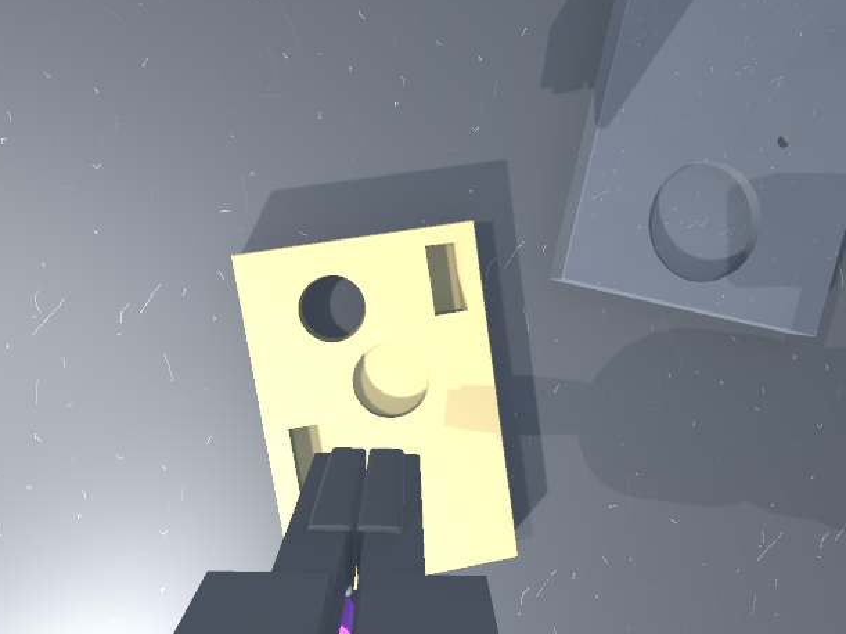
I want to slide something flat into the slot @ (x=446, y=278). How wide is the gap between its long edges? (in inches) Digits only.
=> 0.5
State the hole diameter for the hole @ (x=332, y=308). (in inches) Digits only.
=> 1.0
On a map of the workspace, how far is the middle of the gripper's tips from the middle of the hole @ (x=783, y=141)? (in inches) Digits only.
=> 8.2
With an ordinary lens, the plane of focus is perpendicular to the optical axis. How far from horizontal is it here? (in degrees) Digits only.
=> 9
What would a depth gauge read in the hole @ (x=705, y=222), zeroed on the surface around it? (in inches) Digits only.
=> 0.2
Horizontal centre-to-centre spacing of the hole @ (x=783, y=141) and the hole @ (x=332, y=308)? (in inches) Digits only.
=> 7.8
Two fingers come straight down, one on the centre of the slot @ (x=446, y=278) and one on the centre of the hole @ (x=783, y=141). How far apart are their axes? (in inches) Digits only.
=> 6.0
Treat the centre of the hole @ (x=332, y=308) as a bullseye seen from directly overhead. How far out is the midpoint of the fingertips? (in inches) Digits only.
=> 1.8
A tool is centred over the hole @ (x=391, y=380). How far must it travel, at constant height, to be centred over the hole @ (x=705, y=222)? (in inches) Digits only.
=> 5.7
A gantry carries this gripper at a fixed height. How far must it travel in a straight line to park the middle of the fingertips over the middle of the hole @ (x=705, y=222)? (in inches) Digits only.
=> 6.4
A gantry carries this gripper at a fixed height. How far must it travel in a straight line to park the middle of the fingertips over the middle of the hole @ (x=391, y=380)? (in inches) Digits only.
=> 0.7
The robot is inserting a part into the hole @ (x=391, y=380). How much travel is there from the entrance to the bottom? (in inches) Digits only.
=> 0.2
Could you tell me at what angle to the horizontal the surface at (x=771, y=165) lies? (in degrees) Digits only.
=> 0
